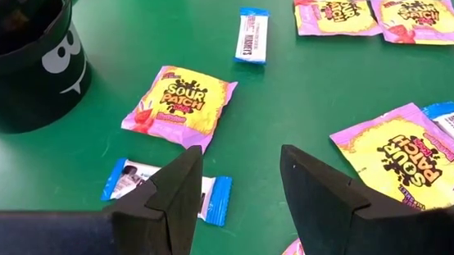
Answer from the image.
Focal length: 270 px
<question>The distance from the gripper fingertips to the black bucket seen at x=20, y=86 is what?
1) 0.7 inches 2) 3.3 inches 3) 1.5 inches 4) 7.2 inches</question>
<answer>4</answer>
